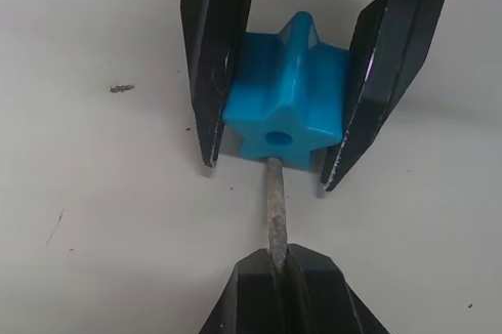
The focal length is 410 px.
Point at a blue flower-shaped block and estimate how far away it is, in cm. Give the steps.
Position in the image: (281, 93)
Edge pixels: (276, 157), (304, 12)
Size in the image = √((304 − 276)² + (157 − 12)²) = 148 px
True size ≈ 3.8 cm
Distance = focal length × true size / size in the image = 410 × 3.8 / 148 = 10.5 cm
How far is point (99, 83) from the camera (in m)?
0.127
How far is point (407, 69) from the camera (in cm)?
9.4
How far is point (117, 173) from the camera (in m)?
0.116
